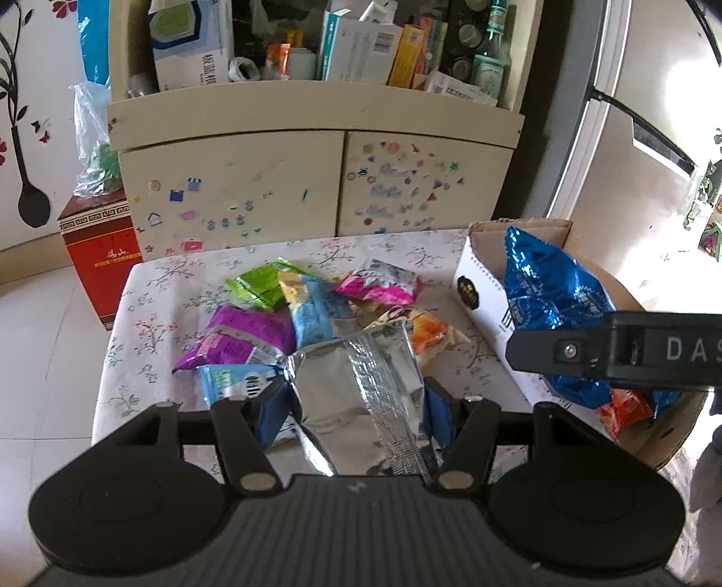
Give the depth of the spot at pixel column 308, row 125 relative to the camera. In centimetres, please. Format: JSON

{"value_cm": 33.4}

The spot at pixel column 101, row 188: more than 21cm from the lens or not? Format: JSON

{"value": true}

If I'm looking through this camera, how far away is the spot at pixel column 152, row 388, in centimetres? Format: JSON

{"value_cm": 24.0}

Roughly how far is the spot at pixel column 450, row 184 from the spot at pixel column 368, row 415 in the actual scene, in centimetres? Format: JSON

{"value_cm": 41.2}

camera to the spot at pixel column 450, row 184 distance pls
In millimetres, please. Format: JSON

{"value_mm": 447}

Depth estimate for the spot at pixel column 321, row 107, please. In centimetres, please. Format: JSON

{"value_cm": 32.4}

